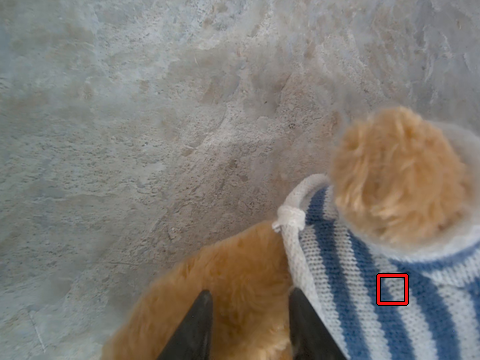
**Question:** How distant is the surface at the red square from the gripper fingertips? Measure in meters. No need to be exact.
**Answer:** 0.06

